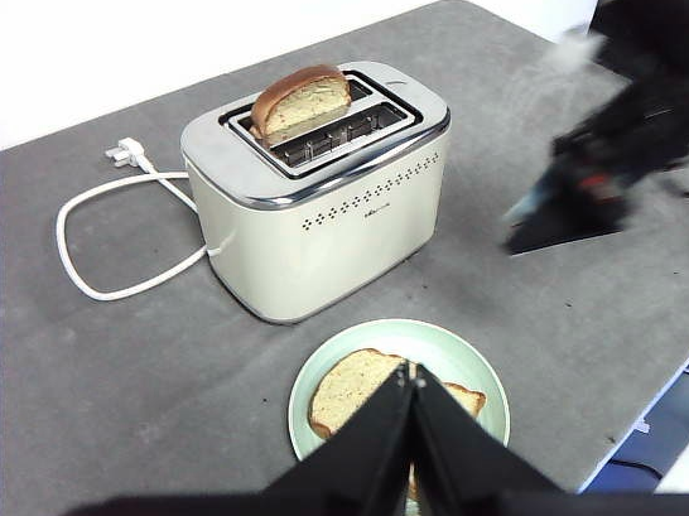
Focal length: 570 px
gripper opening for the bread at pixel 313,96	51 mm
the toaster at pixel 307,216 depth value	488 mm
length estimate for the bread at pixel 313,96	96 mm
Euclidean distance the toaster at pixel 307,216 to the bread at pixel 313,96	115 mm
